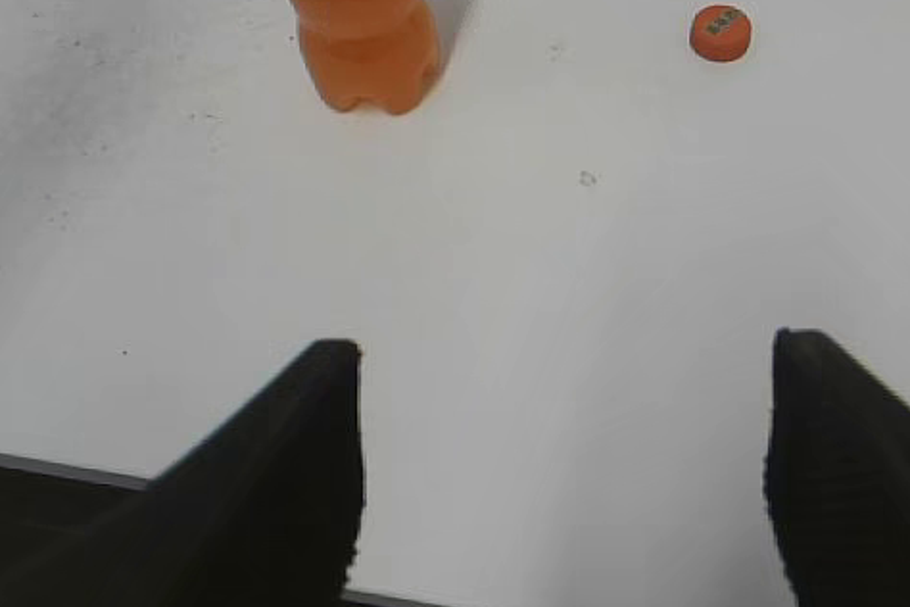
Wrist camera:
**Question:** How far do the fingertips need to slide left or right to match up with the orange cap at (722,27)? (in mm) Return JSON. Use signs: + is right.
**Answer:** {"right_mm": 81}

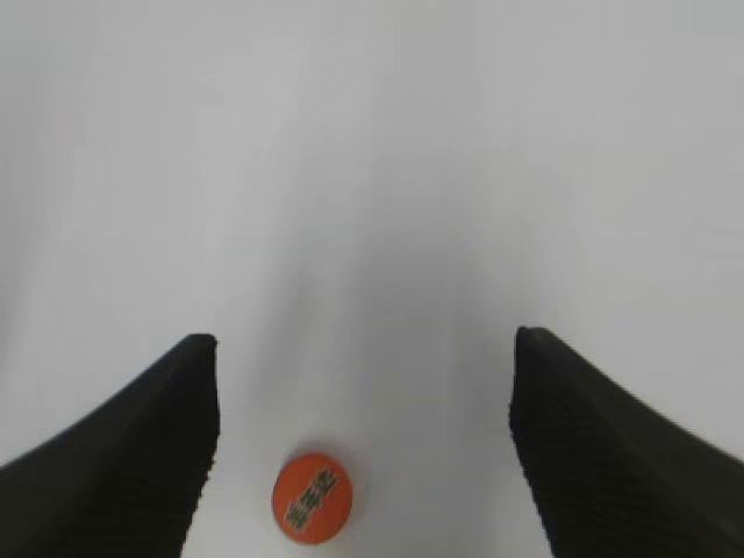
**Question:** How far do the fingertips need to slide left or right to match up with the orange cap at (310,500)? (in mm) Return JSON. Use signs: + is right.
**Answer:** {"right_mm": -20}

